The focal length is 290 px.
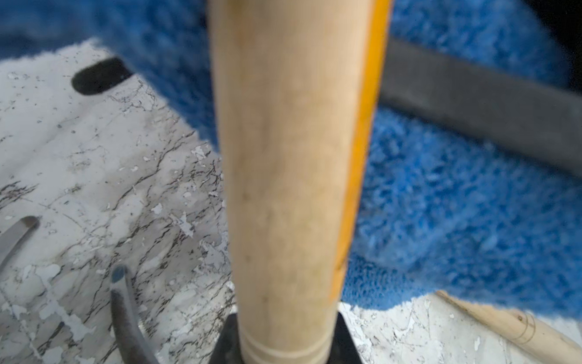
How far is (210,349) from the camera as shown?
0.170 metres

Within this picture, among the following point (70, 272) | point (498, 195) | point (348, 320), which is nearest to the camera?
point (498, 195)

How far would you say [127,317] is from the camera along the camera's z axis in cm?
15.8

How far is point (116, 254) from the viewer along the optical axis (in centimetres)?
17.1

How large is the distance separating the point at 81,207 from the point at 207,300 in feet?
0.306

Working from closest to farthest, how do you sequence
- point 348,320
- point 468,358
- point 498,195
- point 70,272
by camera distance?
point 498,195 → point 70,272 → point 348,320 → point 468,358

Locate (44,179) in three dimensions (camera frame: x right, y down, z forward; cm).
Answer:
(-15.2, -0.2, 17.2)

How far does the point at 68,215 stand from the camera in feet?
0.555

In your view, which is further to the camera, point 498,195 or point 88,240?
point 88,240

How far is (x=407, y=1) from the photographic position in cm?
4.7

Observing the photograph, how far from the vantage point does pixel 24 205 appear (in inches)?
6.41

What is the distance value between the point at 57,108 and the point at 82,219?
8.0 cm

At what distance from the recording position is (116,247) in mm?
172

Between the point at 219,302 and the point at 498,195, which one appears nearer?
the point at 498,195

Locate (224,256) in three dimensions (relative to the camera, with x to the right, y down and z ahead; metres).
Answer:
(-0.044, 0.045, 0.193)

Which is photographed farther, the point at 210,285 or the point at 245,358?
the point at 210,285

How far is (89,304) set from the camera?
6.21 inches

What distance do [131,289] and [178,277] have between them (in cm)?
2.6

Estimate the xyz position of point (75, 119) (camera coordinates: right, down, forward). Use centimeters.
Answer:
(-15.0, -4.1, 19.2)

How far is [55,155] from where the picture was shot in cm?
17.9

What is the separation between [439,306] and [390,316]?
0.046 m

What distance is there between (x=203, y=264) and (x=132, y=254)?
0.042 m

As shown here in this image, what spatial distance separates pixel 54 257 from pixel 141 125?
0.095 metres
